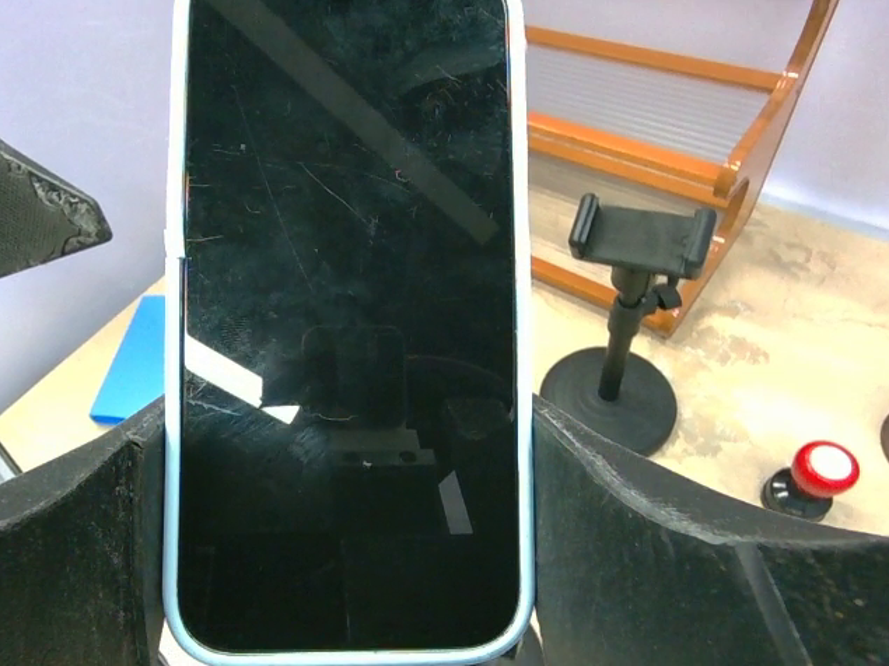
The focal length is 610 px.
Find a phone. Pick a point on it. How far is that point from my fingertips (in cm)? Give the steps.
Where the fingertips would meet: pixel (352, 402), depth ~ 15.0 cm
Phone: pixel (349, 526), depth ~ 12.0 cm
Forward = object depth - fingertip depth = 12.0 - 15.0 = -3.0 cm
Right of the fingertips ~ 0.0 cm
Down from the fingertips ~ 2.2 cm
Total distance = sqrt(forward**2 + right**2 + down**2) = sqrt((-3.0)**2 + 0.0**2 + 2.2**2) = 3.7 cm
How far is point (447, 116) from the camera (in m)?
0.13
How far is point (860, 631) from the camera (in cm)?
4.8
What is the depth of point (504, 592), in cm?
11.8
